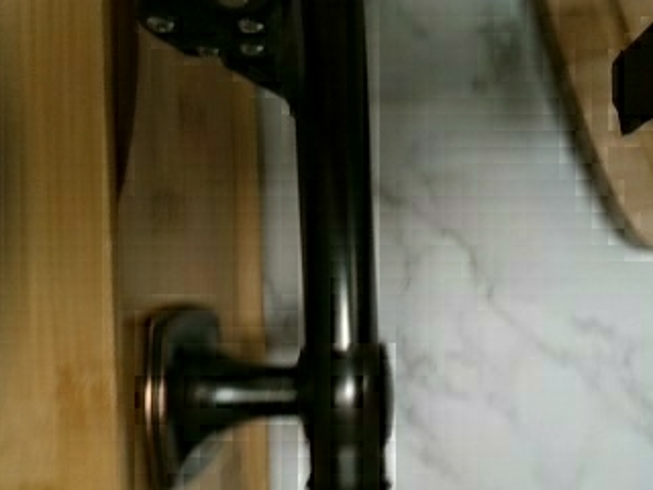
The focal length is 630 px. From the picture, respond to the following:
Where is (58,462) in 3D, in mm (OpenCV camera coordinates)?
(-60, 49, 143)

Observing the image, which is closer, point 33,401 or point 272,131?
point 33,401

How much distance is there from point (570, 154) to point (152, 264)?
0.558 ft

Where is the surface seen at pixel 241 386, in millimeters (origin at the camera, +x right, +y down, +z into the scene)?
(-23, 39, 175)

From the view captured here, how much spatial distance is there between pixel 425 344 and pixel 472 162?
0.08 metres

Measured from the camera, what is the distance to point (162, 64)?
18.5cm

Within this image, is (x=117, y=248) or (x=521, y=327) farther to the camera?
(x=521, y=327)

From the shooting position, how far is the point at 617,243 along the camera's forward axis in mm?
247

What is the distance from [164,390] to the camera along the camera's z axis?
0.16 metres

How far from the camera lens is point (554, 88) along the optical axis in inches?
9.95

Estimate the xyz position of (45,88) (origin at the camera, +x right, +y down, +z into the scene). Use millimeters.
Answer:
(-62, -34, 140)

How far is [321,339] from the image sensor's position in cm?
17.4

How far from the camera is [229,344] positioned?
0.23 m

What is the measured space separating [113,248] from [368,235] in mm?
70

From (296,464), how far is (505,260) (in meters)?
0.12

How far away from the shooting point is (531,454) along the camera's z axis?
25.2 cm

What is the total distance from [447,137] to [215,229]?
0.10 meters

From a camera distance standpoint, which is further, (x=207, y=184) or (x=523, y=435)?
(x=523, y=435)

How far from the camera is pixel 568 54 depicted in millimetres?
236

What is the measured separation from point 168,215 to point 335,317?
2.27 inches

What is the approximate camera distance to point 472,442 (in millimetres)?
256

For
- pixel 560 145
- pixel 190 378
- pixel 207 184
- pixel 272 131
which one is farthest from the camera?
pixel 272 131

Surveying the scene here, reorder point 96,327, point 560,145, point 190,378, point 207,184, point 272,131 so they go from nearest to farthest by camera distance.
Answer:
point 96,327 < point 190,378 < point 207,184 < point 560,145 < point 272,131
